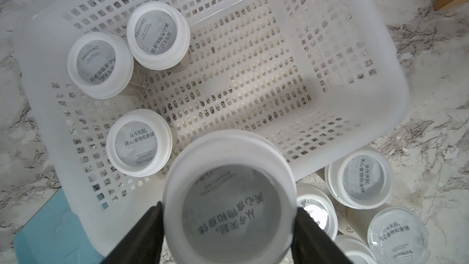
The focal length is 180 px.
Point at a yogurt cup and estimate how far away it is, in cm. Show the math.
Pixel: (158, 28)
Opposite edges: (127, 36), (189, 36)
Size in the image = 189 − 127 = 62 px
Physical size ≈ 7.0 cm
Depth = focal length × physical size / size in the image = 180 × 7.0 / 62 = 20.3 cm
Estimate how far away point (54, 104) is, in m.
0.192
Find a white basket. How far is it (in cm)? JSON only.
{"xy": [294, 73], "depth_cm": 28.2}
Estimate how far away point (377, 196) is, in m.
0.204
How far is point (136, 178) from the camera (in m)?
0.245
